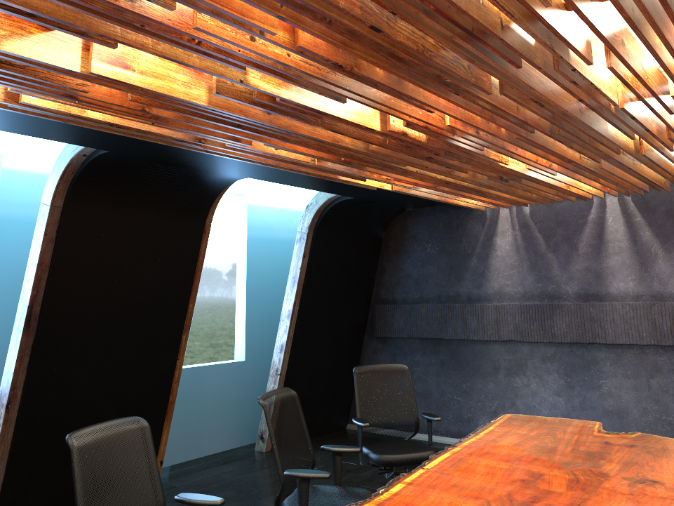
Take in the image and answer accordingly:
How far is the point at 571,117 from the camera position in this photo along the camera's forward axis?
3861mm

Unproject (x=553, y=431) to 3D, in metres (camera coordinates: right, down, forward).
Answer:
(1.66, 1.35, 4.96)

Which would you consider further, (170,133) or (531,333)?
(531,333)

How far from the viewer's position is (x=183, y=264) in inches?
252

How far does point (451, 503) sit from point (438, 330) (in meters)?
5.15

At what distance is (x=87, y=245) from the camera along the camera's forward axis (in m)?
5.55

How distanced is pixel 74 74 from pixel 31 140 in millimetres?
3866

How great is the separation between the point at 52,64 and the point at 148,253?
3.46 metres

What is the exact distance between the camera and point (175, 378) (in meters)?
6.70

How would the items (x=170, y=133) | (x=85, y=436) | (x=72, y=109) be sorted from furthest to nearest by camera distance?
(x=170, y=133)
(x=72, y=109)
(x=85, y=436)

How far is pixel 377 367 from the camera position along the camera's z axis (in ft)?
19.8

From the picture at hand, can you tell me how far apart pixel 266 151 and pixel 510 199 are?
12.2 ft

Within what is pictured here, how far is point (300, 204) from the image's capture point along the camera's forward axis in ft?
31.2

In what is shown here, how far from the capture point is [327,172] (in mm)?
5309

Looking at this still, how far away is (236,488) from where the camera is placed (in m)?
6.57

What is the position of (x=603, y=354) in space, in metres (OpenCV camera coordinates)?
(3.00, 1.13, 7.16)

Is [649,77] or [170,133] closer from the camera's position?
[649,77]

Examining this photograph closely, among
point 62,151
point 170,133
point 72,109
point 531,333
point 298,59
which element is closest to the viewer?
point 298,59

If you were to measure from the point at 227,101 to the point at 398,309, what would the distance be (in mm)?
5806

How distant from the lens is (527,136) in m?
4.18

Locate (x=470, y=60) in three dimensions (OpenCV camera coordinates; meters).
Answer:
(0.63, -0.89, 2.76)

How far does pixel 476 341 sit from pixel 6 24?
266 inches

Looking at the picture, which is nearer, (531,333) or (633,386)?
(633,386)
